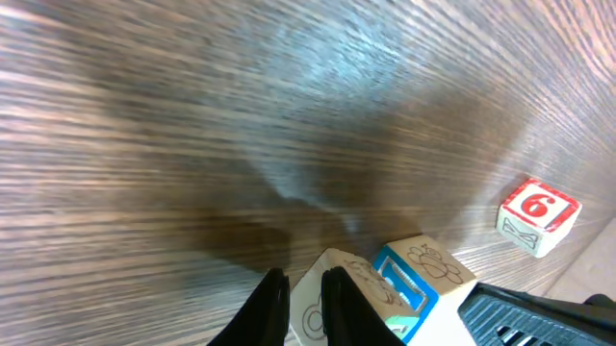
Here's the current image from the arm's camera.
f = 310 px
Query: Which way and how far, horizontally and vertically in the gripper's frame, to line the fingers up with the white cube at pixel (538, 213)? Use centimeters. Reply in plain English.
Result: Aligning the claw with the white cube at pixel (538, 213) in the tool frame takes 13.2 cm to the right and 2.6 cm down.
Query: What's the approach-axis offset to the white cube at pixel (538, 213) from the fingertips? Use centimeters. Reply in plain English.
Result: The approach depth from the fingertips to the white cube at pixel (538, 213) is about 7.8 cm.
